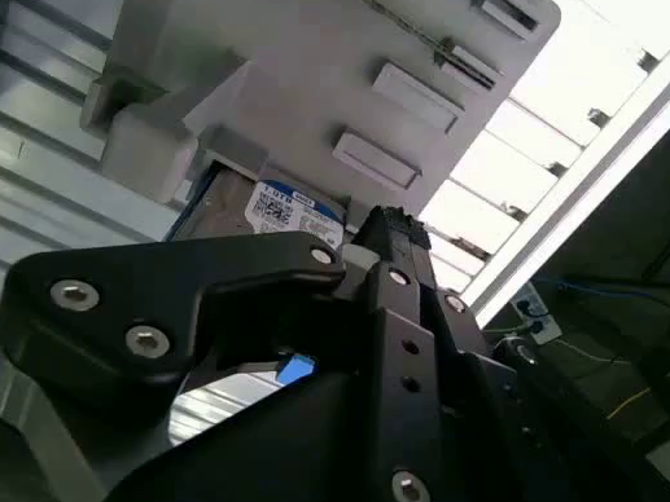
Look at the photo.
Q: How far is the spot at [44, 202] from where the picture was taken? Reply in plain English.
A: Relative to the camera, the spot at [44, 202] sits at a depth of 376 millimeters.
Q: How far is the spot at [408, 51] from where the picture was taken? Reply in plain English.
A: Relative to the camera, the spot at [408, 51] sits at a depth of 300 millimeters.
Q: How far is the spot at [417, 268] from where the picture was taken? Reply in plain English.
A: Relative to the camera, the spot at [417, 268] sits at a depth of 134 millimeters.
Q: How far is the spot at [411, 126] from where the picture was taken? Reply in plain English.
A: Relative to the camera, the spot at [411, 126] sits at a depth of 321 millimeters.
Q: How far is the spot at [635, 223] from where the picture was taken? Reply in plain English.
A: Relative to the camera, the spot at [635, 223] sits at a depth of 1230 millimeters.
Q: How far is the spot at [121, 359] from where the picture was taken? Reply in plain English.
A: Relative to the camera, the spot at [121, 359] sits at a depth of 66 millimeters.
